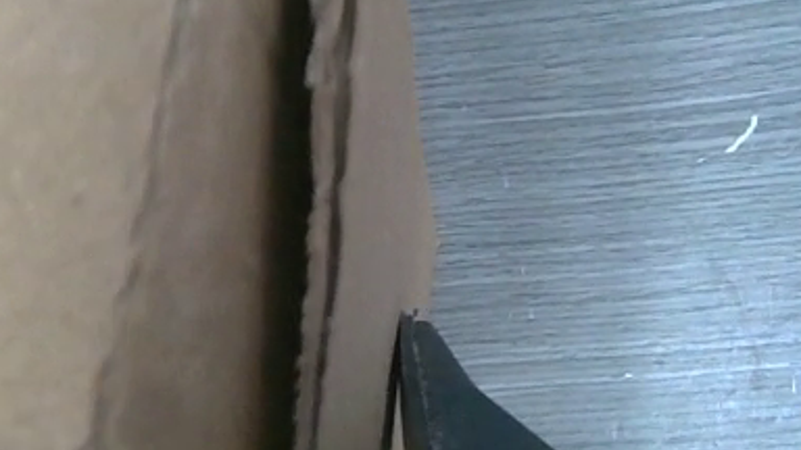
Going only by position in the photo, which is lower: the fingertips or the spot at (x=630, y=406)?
the spot at (x=630, y=406)
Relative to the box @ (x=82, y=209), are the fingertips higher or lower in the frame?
lower
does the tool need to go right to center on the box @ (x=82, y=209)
no
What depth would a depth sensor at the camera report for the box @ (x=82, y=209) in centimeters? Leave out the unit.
5.6
